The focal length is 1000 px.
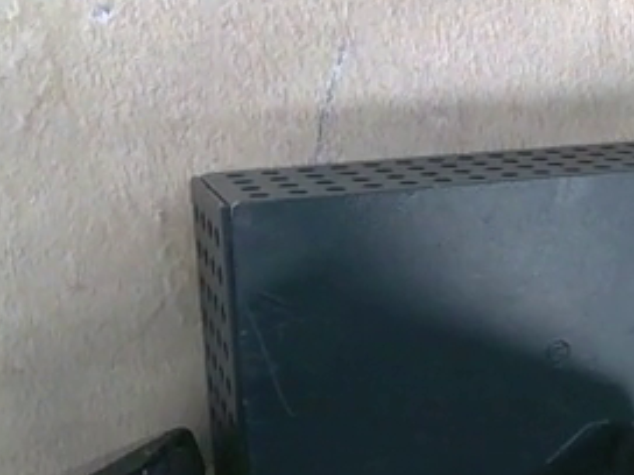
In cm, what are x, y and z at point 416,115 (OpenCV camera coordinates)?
(1.5, -1.9, 15.3)

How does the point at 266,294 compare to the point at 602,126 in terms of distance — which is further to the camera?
the point at 602,126

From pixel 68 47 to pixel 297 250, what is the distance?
4.2cm

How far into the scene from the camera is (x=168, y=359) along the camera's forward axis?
0.151 m

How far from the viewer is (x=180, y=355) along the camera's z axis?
0.495 feet

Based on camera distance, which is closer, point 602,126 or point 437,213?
point 437,213

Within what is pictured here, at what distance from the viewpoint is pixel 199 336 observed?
15.1 centimetres

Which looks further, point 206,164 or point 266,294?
point 206,164

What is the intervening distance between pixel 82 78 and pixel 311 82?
31mm

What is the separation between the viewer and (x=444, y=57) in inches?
5.98

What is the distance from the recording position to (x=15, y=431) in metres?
0.147

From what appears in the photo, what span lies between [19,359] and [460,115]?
7.3cm

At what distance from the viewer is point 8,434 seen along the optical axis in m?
0.147

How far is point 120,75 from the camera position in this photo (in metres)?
0.141

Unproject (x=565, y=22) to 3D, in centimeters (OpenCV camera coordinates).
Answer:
(3.9, -3.4, 15.6)

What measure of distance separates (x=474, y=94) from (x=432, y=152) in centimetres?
1.1

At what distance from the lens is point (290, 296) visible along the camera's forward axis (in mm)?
127

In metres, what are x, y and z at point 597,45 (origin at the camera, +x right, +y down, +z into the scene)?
(0.046, -0.031, 0.158)

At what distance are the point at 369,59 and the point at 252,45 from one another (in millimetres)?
17

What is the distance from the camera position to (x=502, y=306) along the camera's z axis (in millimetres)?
135
